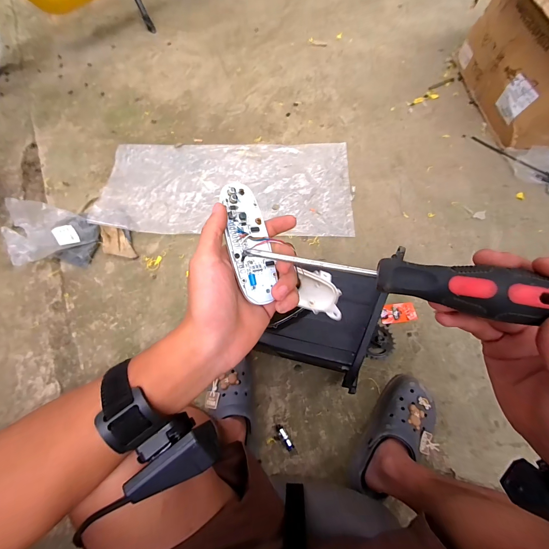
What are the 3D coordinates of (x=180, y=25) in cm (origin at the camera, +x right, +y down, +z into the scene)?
(-43.7, -114.7, 123.2)

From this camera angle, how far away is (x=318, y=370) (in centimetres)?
67.1

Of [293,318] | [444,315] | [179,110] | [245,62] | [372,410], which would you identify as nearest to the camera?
[444,315]

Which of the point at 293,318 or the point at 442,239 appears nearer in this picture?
the point at 293,318

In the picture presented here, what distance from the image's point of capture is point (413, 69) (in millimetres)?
1115

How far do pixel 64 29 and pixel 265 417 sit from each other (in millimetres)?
1805

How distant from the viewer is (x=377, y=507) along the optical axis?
1.694ft

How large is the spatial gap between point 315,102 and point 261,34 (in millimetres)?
485

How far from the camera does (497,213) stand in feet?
2.749

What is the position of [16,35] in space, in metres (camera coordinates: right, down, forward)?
(-1.137, -1.051, 1.157)

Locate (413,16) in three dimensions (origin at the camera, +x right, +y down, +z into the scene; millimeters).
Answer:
(603, -1125, 1188)

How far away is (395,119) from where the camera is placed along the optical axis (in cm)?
97.9

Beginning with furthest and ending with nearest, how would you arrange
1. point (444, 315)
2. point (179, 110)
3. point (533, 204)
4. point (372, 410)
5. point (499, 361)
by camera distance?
point (179, 110) → point (533, 204) → point (372, 410) → point (499, 361) → point (444, 315)

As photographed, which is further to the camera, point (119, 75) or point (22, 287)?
point (119, 75)

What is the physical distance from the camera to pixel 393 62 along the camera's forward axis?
1127 millimetres

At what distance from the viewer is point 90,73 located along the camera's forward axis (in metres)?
1.090

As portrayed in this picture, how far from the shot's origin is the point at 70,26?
47.84 inches

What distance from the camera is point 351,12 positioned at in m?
1.187

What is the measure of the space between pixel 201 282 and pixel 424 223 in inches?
32.10

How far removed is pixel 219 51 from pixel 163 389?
1.415 metres

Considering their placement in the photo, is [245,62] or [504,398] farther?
[245,62]

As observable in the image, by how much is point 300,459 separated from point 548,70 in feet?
3.914

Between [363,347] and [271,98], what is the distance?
3.243ft
